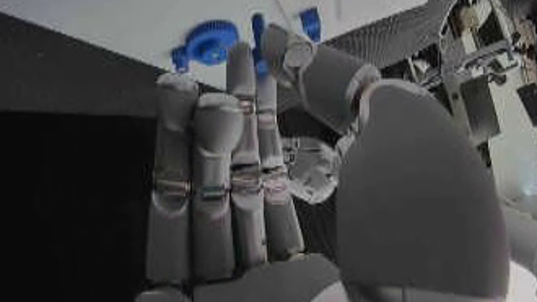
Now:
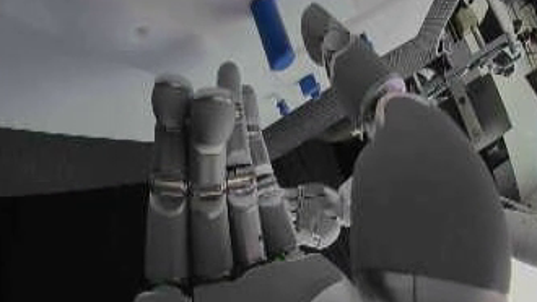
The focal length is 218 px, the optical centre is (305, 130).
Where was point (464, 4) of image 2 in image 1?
[467, 2]
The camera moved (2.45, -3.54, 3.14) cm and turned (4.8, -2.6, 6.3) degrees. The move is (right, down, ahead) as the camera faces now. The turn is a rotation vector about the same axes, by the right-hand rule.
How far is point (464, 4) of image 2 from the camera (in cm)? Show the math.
In image 1: (467, 2)
Lens distortion: too large to triangulate
Depth by eye ≈ 101.6 cm
